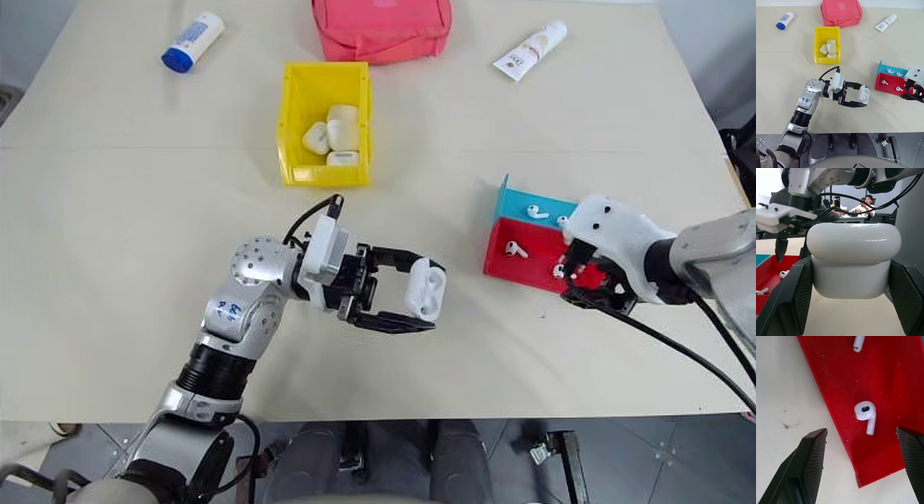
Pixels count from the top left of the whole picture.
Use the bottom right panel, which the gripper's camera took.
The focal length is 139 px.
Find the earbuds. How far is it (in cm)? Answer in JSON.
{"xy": [866, 414], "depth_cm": 14.1}
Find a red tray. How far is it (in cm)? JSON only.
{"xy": [891, 399], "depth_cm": 15.9}
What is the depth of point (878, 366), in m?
0.149
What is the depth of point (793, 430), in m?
0.153
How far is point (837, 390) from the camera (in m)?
0.145
